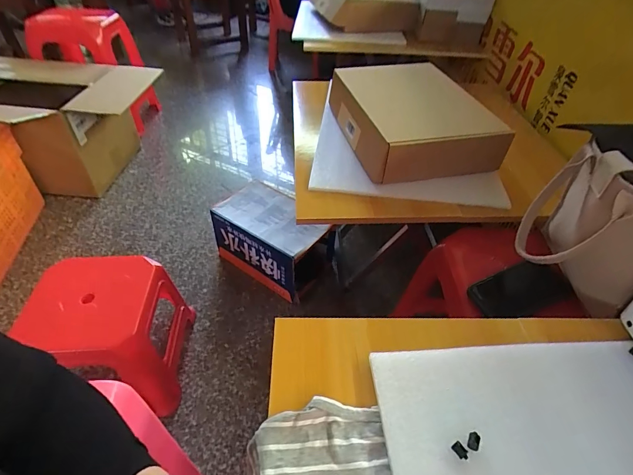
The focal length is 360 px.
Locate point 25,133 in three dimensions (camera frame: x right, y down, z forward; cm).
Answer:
(-99.6, -35.7, 123.4)

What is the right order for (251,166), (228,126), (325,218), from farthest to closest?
1. (228,126)
2. (251,166)
3. (325,218)

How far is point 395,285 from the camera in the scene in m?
1.25

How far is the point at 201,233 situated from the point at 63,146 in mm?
563

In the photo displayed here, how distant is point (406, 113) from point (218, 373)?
96.6cm

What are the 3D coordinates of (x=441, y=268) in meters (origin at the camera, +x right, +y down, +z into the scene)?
(0.243, 0.061, 0.700)

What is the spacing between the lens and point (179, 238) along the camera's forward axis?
1.31 m

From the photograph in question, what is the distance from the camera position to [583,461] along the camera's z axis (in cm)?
32.5

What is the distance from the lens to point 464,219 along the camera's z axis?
672 mm

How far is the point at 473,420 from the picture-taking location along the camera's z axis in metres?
0.34

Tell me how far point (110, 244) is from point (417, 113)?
115.5cm

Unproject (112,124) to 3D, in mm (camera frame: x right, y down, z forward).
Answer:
(-757, -419, 1338)

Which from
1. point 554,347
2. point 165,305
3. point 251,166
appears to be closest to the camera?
point 554,347

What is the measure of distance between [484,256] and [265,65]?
2446 mm

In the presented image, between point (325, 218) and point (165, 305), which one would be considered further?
point (165, 305)

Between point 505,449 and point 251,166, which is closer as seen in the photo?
point 505,449

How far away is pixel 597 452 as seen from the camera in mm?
332

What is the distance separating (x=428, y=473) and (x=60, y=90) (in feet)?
5.22

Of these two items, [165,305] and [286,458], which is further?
[165,305]

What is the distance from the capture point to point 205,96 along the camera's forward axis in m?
2.30

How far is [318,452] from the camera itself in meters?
0.33

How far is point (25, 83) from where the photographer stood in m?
1.36

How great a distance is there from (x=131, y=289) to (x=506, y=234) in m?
0.79
